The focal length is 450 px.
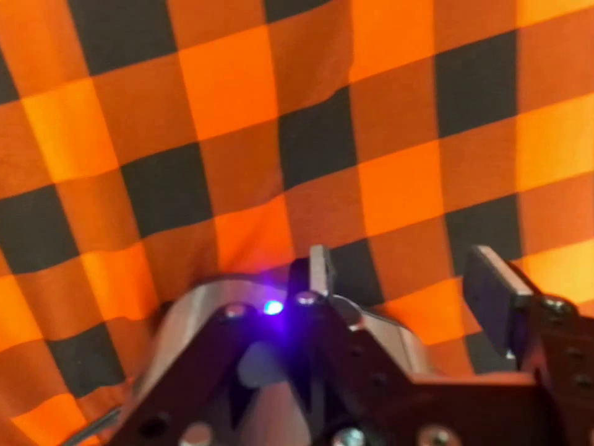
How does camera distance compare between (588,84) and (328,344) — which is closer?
(328,344)

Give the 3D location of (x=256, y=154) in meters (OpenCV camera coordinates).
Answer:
(-0.022, -0.037, 0.245)

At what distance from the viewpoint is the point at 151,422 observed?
8.4 centimetres

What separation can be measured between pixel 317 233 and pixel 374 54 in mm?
101

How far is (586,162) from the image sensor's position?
0.249 meters

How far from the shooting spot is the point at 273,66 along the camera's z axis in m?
0.229

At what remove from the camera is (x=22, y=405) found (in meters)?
0.298

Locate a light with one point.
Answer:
(273, 308)

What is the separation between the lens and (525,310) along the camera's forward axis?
0.401 ft

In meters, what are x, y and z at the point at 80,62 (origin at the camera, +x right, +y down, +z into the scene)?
(-0.106, -0.078, 0.227)

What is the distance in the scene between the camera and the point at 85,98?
0.765ft

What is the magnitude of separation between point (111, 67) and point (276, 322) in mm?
171

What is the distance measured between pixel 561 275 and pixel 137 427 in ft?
0.885

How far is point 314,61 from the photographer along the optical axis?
229mm

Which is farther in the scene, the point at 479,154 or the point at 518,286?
the point at 479,154

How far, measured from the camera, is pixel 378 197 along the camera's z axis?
255mm

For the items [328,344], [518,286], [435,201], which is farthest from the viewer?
[435,201]

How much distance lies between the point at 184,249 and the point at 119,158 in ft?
0.199
